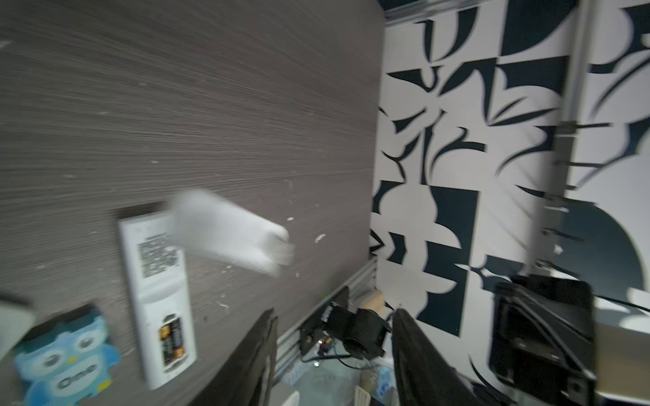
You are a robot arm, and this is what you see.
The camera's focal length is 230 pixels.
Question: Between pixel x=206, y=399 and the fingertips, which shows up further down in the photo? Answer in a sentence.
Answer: Pixel x=206, y=399 is further down in the photo.

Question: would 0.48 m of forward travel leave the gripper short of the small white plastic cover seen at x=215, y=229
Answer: no

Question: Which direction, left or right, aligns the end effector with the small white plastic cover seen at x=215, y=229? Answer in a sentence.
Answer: Relative to the end effector, the small white plastic cover seen at x=215, y=229 falls on the left.

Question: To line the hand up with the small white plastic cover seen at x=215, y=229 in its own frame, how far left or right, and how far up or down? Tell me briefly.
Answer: The gripper should go 0.154 m left and 0.087 m down.

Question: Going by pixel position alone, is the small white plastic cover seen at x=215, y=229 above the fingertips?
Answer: Yes.

